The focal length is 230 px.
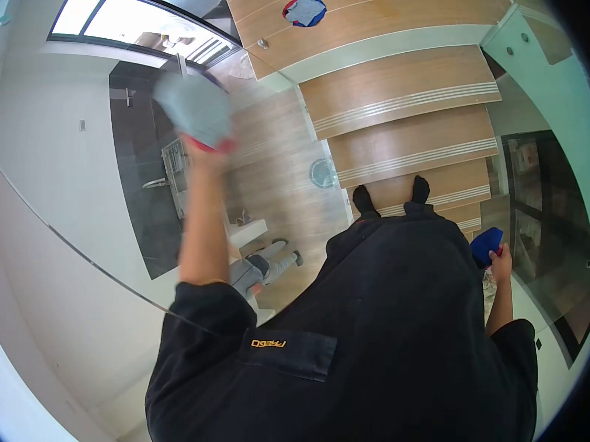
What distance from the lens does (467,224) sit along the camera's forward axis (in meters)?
1.186

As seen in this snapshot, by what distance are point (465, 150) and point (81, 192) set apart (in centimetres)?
282.5

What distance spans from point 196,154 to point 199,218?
0.106 metres

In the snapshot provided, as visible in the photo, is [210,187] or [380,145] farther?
[380,145]

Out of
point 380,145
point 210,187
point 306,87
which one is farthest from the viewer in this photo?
point 380,145

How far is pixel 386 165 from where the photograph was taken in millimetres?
978

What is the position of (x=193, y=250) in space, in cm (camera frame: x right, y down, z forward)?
(-16.3, 5.0, 34.0)

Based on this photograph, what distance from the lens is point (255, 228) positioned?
2571mm

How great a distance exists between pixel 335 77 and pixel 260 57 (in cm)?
31.7

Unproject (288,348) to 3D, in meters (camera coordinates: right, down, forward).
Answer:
(-0.004, 0.130, 0.205)

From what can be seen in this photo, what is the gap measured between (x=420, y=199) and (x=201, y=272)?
117.5cm

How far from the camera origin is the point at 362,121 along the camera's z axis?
32.89 inches

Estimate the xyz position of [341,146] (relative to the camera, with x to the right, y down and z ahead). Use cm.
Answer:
(22.6, -35.1, 102.6)

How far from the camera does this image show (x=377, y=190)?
118.9cm

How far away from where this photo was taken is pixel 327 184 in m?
2.240

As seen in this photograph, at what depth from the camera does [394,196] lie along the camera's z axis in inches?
45.49

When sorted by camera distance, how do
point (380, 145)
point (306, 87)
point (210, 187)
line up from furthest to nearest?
point (380, 145), point (306, 87), point (210, 187)

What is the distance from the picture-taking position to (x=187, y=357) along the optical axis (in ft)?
0.685

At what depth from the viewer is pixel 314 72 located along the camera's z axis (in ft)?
2.543

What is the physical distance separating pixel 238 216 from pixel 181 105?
254.7cm

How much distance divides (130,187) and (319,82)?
191.9cm
